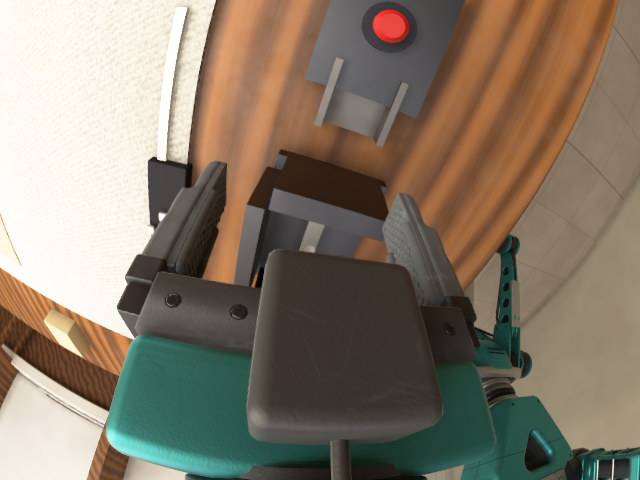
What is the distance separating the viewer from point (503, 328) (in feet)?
2.139

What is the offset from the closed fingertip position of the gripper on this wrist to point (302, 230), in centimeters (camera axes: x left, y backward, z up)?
(1.3, -14.7, -1.4)

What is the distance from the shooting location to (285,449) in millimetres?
44

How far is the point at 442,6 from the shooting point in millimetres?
155

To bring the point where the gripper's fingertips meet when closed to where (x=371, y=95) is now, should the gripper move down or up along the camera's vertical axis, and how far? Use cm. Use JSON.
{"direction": "up", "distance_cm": 9.5}

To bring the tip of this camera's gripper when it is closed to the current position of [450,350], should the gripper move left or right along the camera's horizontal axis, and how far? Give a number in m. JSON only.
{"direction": "right", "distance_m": 0.043}

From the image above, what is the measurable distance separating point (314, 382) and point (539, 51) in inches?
13.14

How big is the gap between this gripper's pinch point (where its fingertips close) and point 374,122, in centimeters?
13.0

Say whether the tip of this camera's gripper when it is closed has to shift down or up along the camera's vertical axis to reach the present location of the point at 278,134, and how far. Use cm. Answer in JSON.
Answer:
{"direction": "up", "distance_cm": 7.7}

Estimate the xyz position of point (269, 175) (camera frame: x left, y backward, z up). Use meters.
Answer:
(0.045, -0.246, 0.058)

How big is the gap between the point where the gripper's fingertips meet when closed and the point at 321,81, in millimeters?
116

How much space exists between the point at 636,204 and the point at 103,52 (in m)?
2.243

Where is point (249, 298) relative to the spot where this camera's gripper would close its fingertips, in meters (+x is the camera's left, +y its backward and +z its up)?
(0.013, 0.085, -0.040)

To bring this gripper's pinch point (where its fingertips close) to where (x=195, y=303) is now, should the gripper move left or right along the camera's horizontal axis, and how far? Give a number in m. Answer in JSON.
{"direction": "left", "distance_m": 0.026}

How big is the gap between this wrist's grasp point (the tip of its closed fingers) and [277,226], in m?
0.151

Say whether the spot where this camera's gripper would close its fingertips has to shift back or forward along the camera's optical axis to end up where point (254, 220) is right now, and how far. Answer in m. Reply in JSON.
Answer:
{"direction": "forward", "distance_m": 0.052}

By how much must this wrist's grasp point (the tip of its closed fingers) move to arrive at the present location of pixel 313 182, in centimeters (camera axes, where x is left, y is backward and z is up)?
(0.0, -6.0, 2.1)

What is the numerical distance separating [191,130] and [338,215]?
17.7 centimetres

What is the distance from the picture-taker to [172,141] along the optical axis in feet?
0.831

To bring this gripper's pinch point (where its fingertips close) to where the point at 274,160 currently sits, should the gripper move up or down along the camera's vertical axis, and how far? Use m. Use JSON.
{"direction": "up", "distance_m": 0.055}
